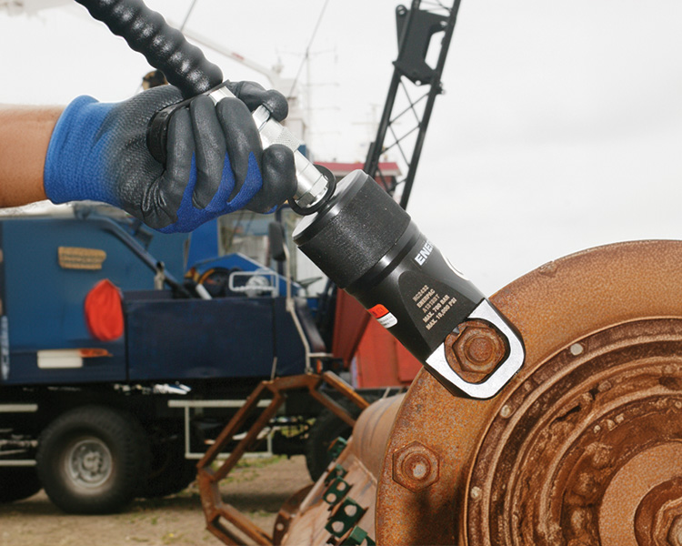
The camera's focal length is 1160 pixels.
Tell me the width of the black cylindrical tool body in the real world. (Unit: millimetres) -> 71 mm
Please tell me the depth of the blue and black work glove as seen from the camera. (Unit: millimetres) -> 905 mm
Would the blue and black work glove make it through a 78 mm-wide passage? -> No
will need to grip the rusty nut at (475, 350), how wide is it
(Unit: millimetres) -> 43 mm
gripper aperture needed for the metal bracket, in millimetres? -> 66 mm
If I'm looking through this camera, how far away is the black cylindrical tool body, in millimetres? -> 895 mm
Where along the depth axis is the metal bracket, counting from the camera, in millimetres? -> 864 mm
